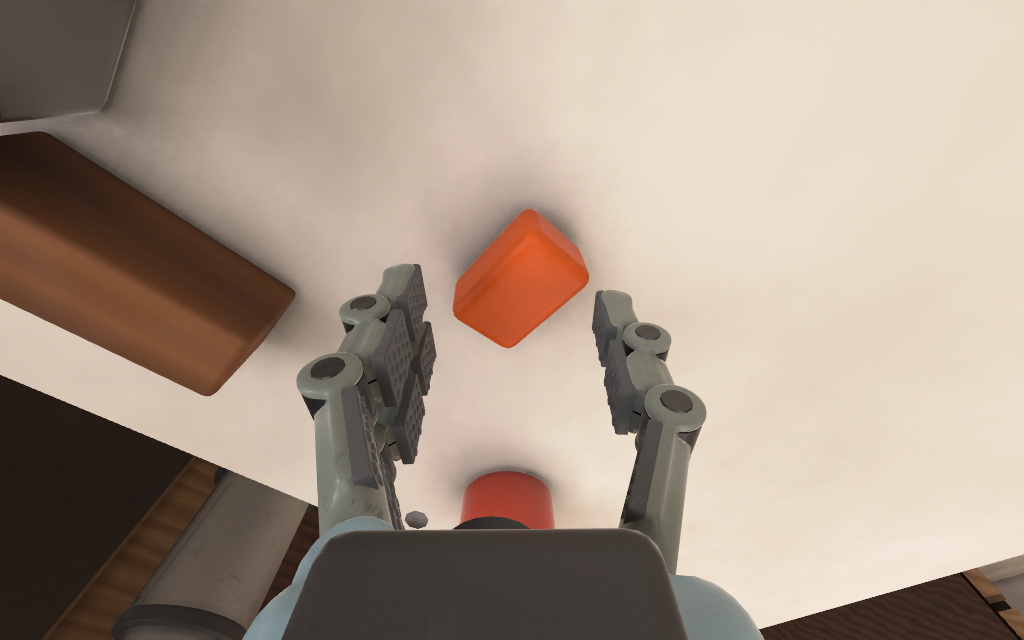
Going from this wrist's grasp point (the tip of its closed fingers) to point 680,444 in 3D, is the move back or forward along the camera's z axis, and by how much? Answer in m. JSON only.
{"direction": "back", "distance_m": 0.056}

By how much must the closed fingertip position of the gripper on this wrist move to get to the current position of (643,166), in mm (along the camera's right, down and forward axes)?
(61, -72, 27)

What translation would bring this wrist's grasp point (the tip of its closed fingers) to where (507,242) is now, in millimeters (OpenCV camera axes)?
(-2, -35, 20)

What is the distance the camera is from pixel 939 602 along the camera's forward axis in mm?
1284

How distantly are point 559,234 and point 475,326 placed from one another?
0.06 meters

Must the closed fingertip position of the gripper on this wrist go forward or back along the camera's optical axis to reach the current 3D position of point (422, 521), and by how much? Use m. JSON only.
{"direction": "back", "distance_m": 0.109}

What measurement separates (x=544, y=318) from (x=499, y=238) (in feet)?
0.14

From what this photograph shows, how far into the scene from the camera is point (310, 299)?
213mm

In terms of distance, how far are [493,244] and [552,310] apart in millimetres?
43

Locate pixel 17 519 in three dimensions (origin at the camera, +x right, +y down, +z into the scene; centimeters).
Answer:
(-89.1, 36.0, 67.2)

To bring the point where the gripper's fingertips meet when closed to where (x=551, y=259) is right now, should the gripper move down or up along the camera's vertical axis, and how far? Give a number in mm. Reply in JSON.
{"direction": "up", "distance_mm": 26}

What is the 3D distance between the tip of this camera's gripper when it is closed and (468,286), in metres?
0.04

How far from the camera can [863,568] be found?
1.294 feet

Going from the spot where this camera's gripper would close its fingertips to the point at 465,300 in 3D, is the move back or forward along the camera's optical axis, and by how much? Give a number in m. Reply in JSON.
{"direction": "forward", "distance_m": 0.028}

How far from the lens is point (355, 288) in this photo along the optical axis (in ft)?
0.68

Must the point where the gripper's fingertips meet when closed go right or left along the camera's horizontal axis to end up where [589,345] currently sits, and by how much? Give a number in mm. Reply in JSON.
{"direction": "right", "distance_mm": 48}

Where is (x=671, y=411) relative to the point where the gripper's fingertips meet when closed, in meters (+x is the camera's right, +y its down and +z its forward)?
(0.040, 0.022, -0.053)

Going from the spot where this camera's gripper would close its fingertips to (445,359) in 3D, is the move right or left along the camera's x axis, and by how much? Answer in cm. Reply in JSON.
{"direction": "left", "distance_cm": 4.2}

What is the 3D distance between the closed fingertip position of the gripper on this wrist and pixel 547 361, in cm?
9.8

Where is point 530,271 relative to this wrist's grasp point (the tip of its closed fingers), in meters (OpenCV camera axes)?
(0.008, -0.022, 0.017)
